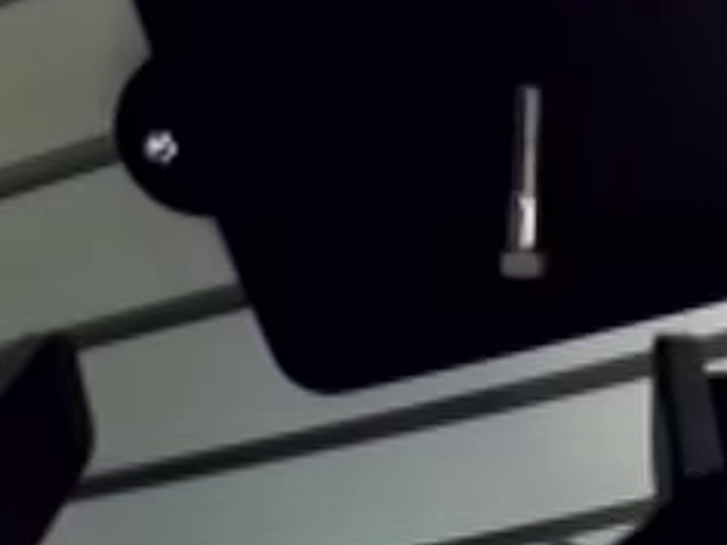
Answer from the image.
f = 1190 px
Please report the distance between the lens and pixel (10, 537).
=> about 6 inches
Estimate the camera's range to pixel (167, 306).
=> about 13 inches
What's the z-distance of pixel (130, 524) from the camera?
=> about 14 inches
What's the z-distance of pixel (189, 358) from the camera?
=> about 13 inches
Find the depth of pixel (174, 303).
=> about 13 inches
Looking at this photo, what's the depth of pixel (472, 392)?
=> about 13 inches
